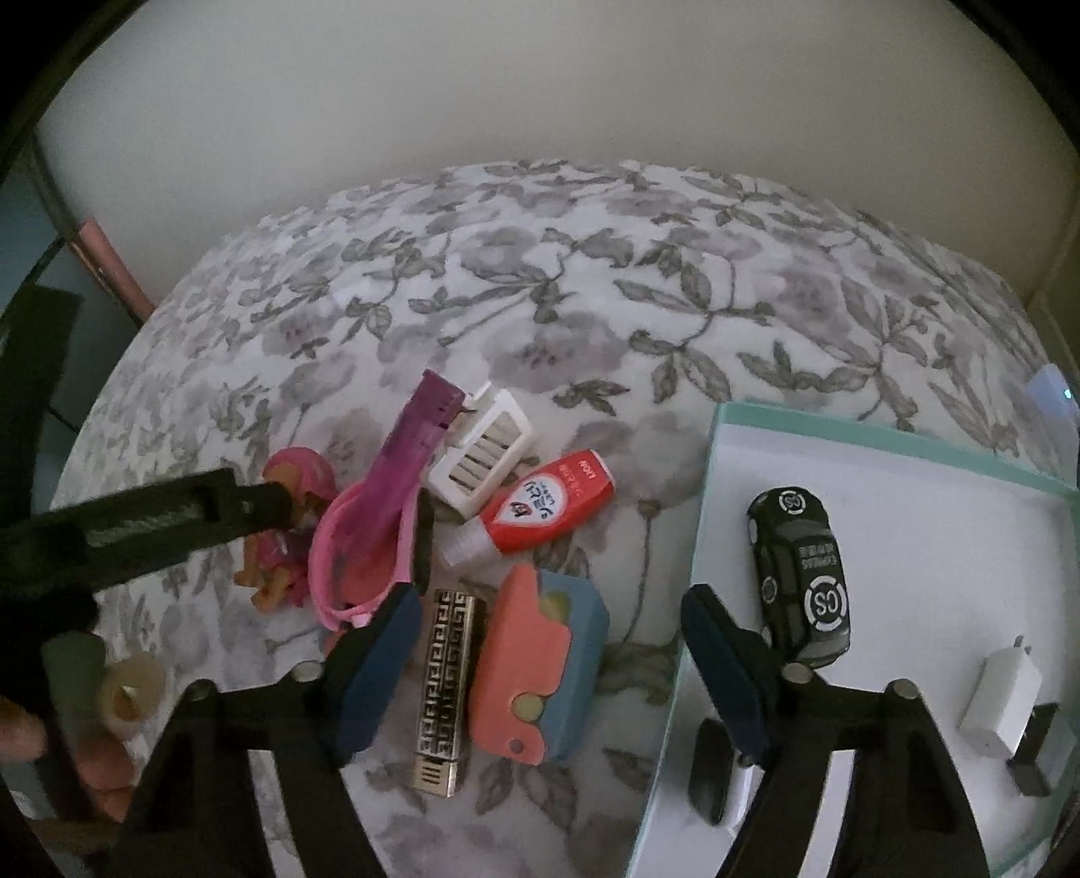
<question>Looking from the camera, where would a wedge on the white clip stop it from drifting sideways into the black toy car, left or right?</question>
<answer>right</answer>
<question>Which direction would be a mistaken instruction for sliding from the red tube over to the black toy car in this image, left or right?</question>
<answer>left</answer>
